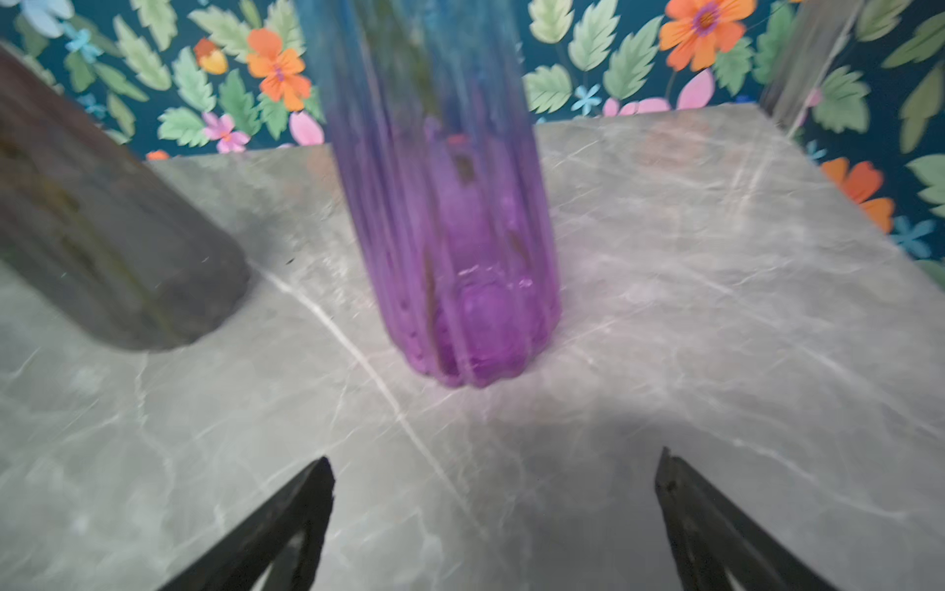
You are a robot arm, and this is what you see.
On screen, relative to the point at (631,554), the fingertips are higher.
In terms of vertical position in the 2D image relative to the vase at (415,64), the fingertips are further down.
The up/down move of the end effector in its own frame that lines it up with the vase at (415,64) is 0.100 m up.
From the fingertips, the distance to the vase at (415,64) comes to 0.116 m.
